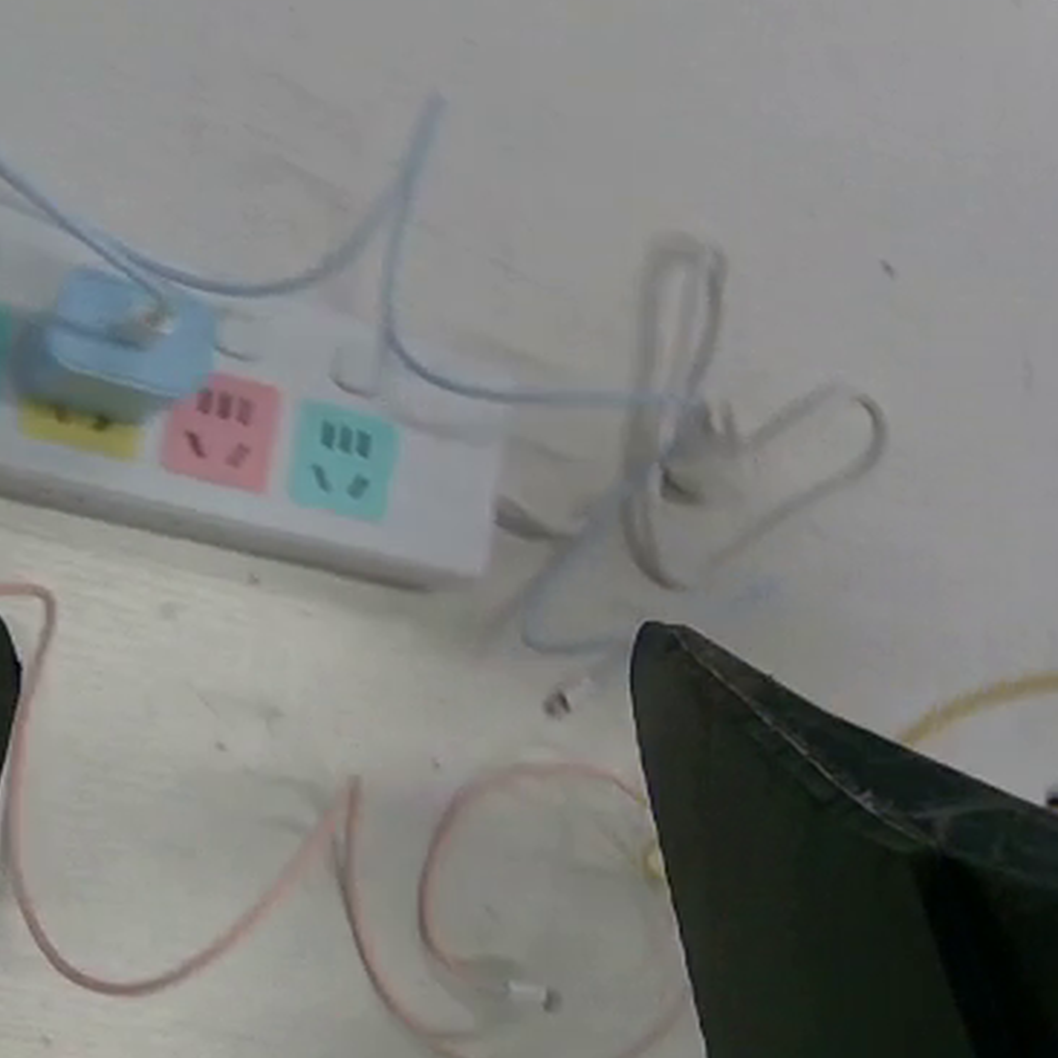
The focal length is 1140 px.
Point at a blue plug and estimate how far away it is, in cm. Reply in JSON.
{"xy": [82, 365], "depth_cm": 28.5}
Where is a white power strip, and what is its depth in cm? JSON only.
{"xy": [302, 463], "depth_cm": 35.3}
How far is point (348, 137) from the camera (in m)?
0.41
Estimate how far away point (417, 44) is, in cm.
42.5
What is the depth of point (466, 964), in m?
0.40
